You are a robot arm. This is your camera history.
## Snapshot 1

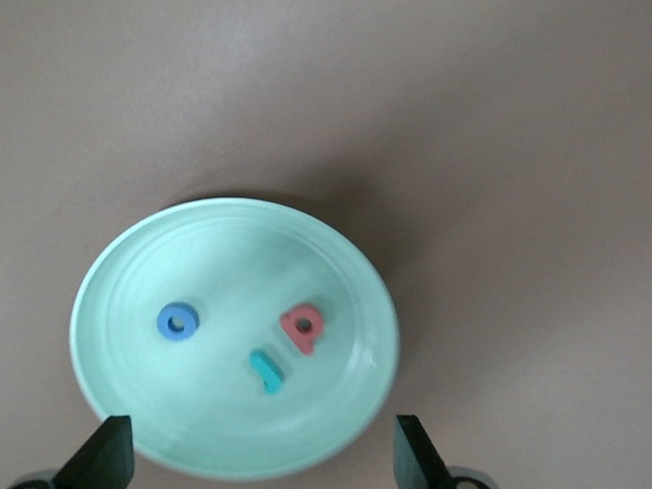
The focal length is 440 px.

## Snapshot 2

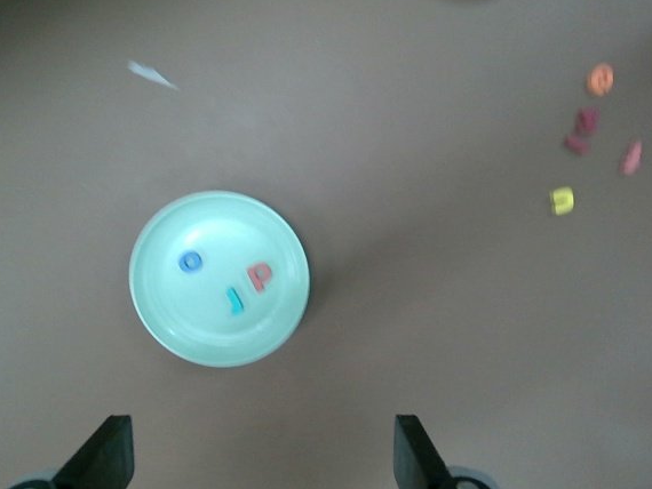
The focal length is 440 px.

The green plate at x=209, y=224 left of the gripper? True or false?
True.
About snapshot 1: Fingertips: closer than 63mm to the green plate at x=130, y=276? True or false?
False.
